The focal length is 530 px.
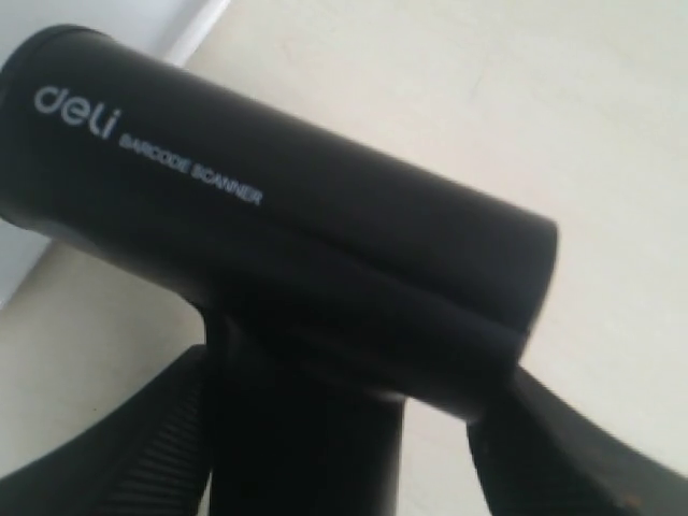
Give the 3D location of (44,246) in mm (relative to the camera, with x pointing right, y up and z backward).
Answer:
(-97, -3, -175)

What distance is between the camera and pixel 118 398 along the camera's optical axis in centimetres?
17.0

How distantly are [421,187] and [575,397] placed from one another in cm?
11.5

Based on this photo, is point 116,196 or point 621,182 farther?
point 621,182

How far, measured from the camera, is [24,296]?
17.5 cm

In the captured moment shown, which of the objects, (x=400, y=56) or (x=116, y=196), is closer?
(x=116, y=196)

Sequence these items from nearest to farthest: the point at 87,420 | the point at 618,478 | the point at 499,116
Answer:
the point at 618,478 → the point at 87,420 → the point at 499,116

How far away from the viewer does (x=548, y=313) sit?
178 mm

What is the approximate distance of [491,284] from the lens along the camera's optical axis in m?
0.089

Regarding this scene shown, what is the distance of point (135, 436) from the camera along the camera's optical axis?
7.9 cm

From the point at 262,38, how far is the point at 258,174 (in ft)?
0.401

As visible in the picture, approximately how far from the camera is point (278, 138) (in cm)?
9.7

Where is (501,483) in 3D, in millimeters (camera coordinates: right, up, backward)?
(29, -46, -99)

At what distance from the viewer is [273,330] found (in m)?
0.098

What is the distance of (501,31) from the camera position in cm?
19.9

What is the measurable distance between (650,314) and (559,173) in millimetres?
56

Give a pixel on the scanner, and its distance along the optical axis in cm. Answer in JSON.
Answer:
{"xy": [281, 230], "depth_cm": 9.1}

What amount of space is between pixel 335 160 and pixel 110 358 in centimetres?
11.8
